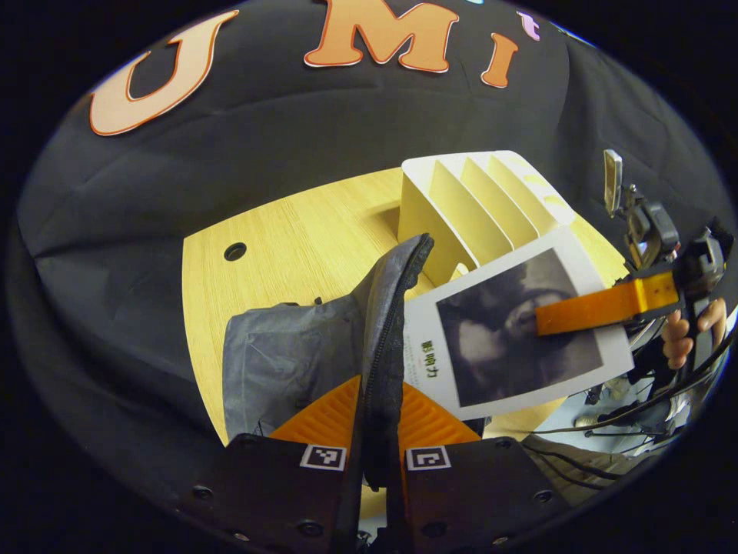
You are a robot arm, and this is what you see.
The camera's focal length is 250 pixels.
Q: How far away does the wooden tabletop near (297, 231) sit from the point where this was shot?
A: 52.5 centimetres.
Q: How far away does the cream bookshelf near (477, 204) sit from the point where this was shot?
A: 35.8 centimetres.
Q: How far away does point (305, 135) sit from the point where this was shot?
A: 45.2 centimetres.
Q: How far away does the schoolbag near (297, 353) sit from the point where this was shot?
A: 32.4 centimetres.
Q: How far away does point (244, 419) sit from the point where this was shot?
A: 25.2 centimetres.
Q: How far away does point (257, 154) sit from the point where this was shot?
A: 43.6 centimetres.
